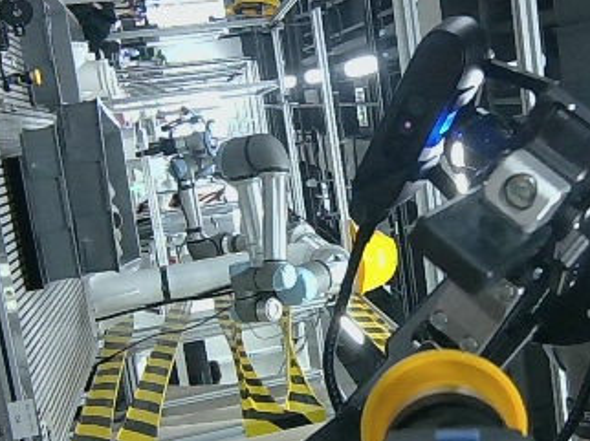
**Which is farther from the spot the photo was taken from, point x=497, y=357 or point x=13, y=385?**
Of the two, point x=497, y=357 and point x=13, y=385, the farther is point x=13, y=385.

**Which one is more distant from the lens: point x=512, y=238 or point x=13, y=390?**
Of point x=512, y=238 and point x=13, y=390, the more remote from the camera is point x=13, y=390.

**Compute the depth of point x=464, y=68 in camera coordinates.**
The z-distance from the camera to point x=464, y=68 is 30.1 cm.

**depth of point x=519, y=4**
Seen from the camera, point x=519, y=4 lies at a depth of 138.8 cm.

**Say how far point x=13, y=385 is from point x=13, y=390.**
The straight-line distance between point x=13, y=385 and point x=13, y=390 is 1.1 cm.

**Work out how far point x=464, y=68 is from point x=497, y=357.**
Measured in 3D, the distance from point x=464, y=68 to point x=497, y=357 is 10.5 cm.

